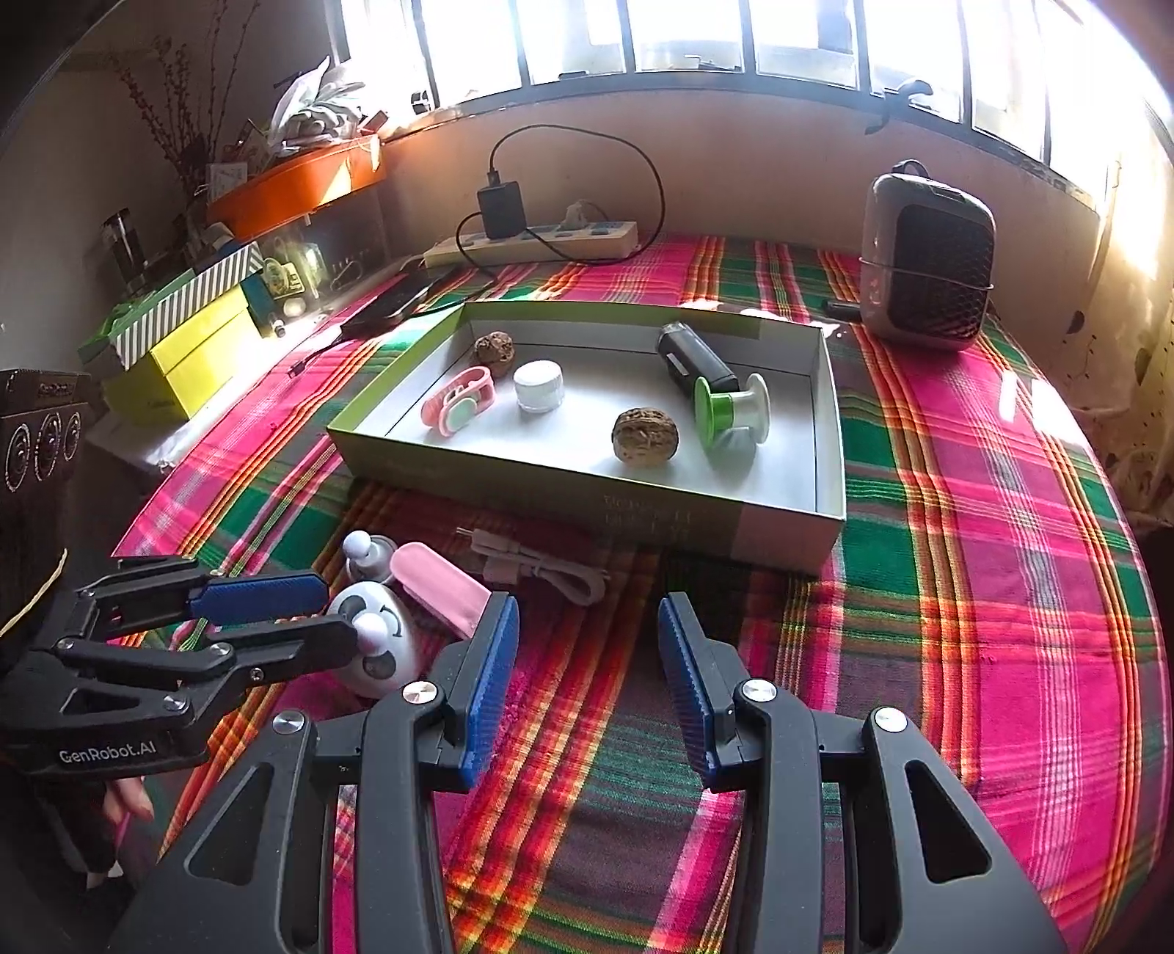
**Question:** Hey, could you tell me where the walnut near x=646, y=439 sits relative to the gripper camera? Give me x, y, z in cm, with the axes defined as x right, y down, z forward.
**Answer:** [2.7, -2.3, 19.4]

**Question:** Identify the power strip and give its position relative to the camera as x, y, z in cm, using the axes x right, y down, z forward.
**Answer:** [1.8, -26.0, 41.5]

